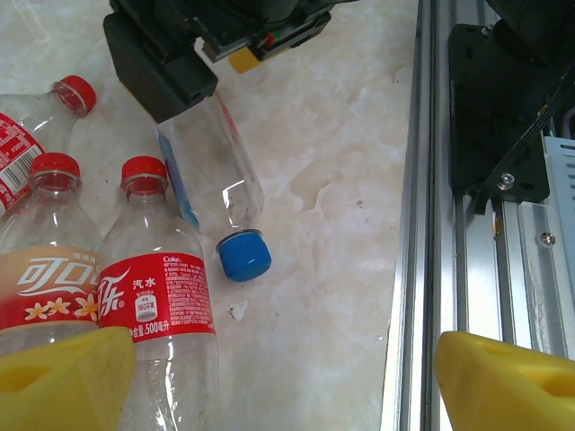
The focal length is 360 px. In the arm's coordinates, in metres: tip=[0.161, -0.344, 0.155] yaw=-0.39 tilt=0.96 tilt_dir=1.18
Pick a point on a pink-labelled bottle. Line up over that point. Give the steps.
Pink-labelled bottle: at (153, 289)
Going straight down, the gripper lands at: (283, 385)
Gap right in the image ≈ -0.067 m
Gap up in the image ≈ 0.040 m
Image right, in the arm's axes = (cos(yaw), sin(yaw)) = (cos(-0.39), sin(-0.39)) = (0.925, -0.380)
Image up, in the arm's axes = (-sin(yaw), cos(yaw)) = (0.380, 0.925)
Move = gap right × image right + gap up × image up = -0.067 × (0.925, -0.380) + 0.040 × (0.380, 0.925) = (-0.047, 0.062) m
Target = tip + move = (0.161, -0.344) + (-0.047, 0.062) = (0.114, -0.282) m
Distance to move = √((-0.047)² + 0.062²) = 0.078 m
Lined up already (within 0.02 m)? 0.078 ≥ 0.02, so no
